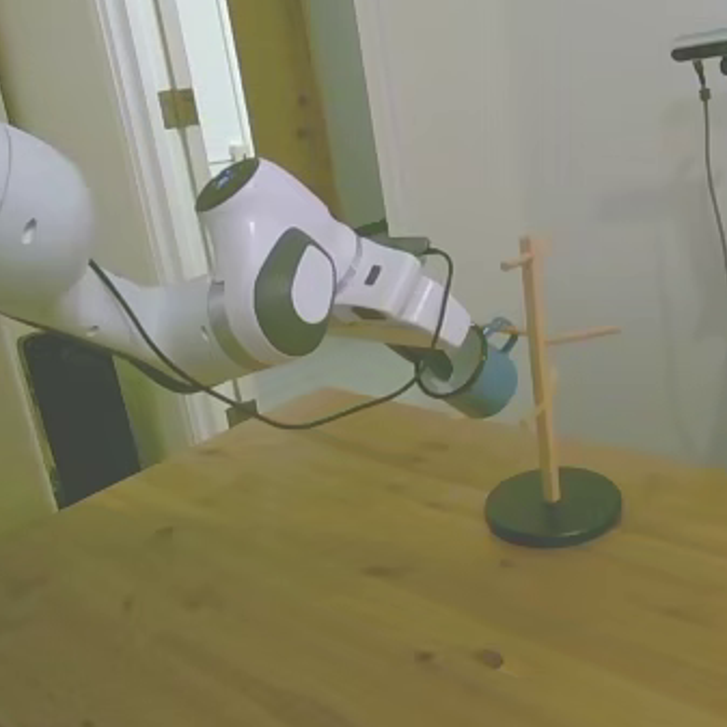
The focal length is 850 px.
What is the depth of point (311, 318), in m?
0.695
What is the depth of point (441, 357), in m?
0.919
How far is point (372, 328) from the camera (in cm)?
85.7
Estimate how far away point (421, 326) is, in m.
0.778
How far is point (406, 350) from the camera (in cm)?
89.7
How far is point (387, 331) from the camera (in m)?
0.844
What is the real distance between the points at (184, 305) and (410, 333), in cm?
21.9
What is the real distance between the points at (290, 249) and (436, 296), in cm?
15.6
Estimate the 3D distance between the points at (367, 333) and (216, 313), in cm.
22.0
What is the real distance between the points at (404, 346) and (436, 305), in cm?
11.6
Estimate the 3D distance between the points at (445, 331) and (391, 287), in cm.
6.9
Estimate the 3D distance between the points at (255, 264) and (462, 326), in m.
0.218
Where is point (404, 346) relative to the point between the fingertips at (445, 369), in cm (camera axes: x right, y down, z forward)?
-4.3, -3.0, -5.7
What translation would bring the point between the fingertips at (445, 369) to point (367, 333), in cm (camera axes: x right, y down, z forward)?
-8.0, -4.4, -7.1
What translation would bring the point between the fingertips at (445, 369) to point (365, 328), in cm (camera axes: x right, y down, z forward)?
-8.1, -4.9, -8.0
